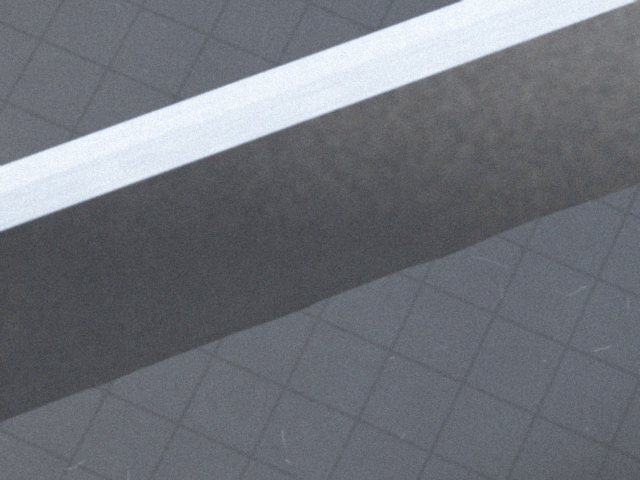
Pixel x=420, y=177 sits 0.686 m from the camera.
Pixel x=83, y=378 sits 0.726 m from the camera.
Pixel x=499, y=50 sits 0.626 m from the camera.
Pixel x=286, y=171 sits 0.643 m from the camera.
